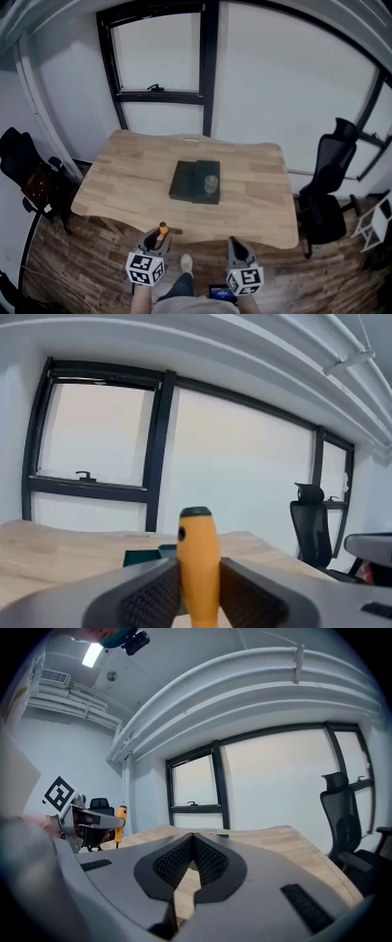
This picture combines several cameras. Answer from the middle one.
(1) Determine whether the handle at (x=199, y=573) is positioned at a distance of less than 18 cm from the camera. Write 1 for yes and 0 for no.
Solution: 1
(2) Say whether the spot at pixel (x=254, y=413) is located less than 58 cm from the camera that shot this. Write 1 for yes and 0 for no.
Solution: 0
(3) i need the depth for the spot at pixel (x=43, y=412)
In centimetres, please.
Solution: 80.7
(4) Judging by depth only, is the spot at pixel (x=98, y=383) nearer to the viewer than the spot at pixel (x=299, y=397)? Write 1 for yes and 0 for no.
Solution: 1
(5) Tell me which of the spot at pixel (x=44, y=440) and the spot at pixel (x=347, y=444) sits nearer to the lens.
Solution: spot at pixel (x=44, y=440)
